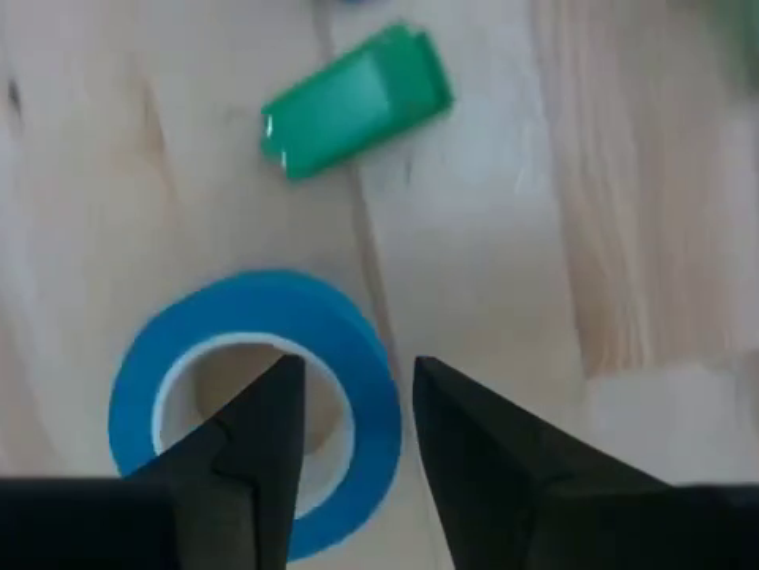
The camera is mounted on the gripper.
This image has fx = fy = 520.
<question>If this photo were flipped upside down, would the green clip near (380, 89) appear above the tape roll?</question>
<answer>No</answer>
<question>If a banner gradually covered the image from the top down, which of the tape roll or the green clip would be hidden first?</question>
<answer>The green clip</answer>
